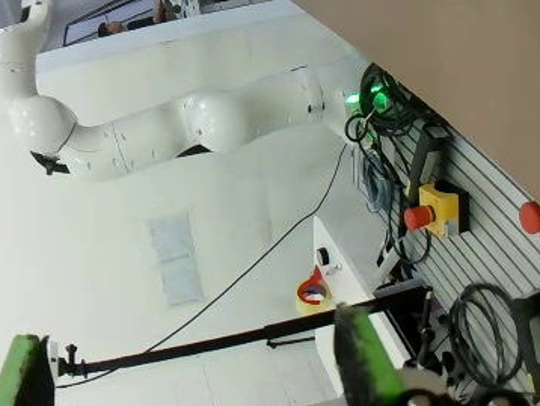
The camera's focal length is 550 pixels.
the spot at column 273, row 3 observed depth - 2.2 m
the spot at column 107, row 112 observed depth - 2.1 m
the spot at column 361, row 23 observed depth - 0.8 m
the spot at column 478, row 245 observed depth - 0.9 m
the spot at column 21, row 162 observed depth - 2.1 m
